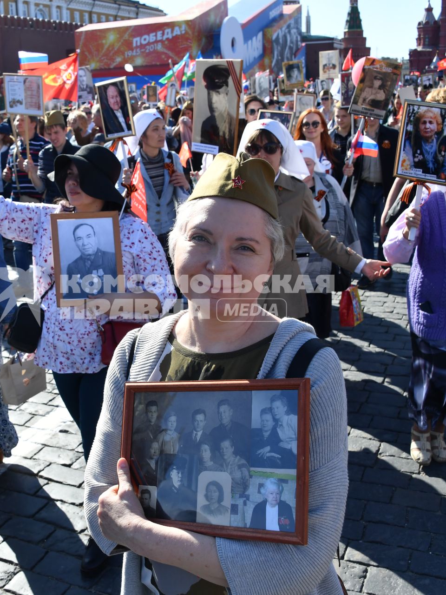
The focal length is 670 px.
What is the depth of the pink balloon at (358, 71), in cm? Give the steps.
Opposite edges: (363, 57), (355, 86)
Physical size ≈ 37.7 cm
Size in pixels = √((363 - 355)² + (86 - 57)²) = 30 px
Distance from the camera = focal length × physical size / size in pixels = 670 × 37.7 / 30 = 842.0 cm
